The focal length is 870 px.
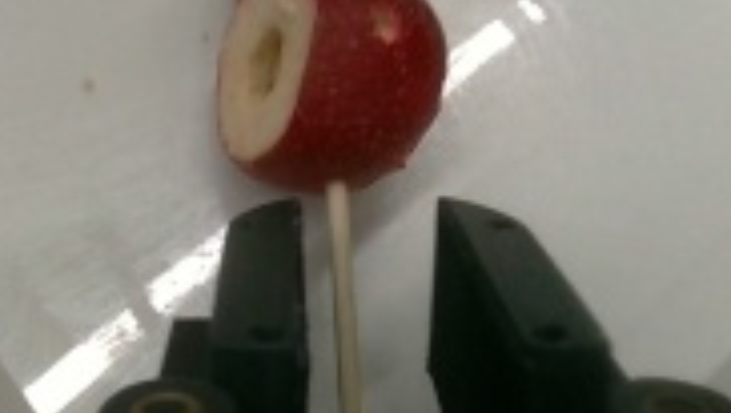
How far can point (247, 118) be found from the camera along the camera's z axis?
0.335ft

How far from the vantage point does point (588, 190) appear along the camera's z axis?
135mm

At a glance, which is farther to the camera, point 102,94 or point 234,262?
point 102,94

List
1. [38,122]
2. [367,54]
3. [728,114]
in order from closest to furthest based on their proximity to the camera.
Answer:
1. [367,54]
2. [38,122]
3. [728,114]

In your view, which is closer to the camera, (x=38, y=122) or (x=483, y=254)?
(x=483, y=254)

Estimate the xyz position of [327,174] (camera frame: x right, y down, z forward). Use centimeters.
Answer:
(-0.4, -0.3, 9.3)

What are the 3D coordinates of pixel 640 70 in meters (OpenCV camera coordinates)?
(0.043, -0.022, 0.144)

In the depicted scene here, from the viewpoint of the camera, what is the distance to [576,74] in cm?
14.1

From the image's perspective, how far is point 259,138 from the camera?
0.319ft

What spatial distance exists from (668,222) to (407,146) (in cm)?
5.9

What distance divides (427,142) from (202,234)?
0.037m

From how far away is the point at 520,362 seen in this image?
72 millimetres

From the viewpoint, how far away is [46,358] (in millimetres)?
112

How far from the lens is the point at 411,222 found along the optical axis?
12.8 cm

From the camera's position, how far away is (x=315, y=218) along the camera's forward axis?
0.125 metres

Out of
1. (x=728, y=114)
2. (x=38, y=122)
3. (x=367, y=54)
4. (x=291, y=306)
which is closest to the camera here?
(x=291, y=306)

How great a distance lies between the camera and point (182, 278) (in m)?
0.119

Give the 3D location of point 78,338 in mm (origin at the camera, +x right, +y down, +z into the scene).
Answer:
(-39, 18, 113)

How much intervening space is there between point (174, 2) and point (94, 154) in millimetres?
28

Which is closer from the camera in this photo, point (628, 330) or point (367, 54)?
point (367, 54)

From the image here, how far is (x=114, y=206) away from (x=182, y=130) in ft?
0.050

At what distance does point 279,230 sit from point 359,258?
3.3cm

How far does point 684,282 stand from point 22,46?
0.104 meters
